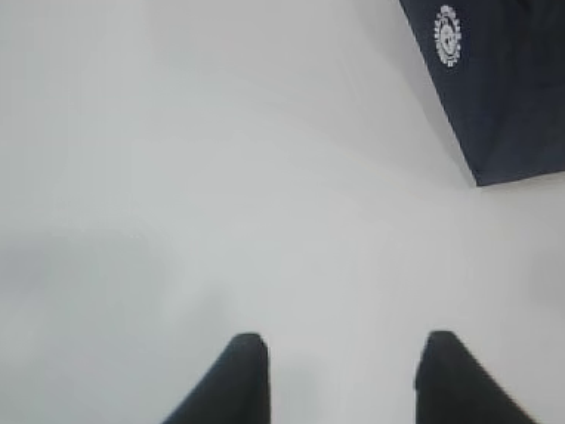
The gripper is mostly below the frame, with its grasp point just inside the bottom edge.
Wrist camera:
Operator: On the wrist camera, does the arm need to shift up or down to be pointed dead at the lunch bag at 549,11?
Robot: up
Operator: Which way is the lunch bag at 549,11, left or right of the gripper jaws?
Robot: right
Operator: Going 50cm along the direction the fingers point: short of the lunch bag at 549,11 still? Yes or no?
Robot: no
